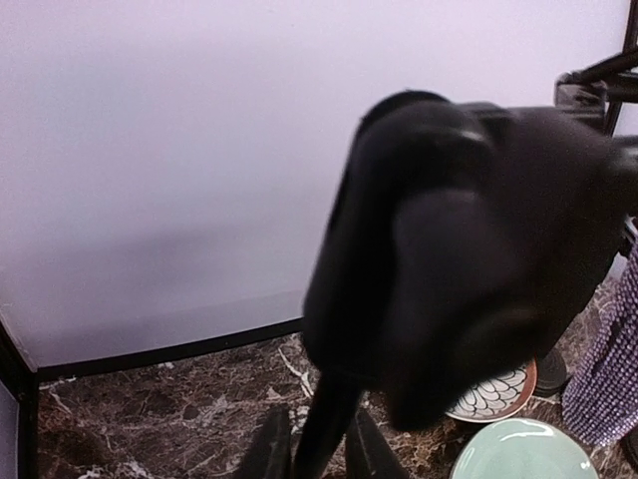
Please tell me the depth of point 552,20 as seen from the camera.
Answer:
About 367 millimeters.
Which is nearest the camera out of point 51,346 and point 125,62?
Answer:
Point 125,62.
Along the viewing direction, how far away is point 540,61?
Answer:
About 400 millimeters.
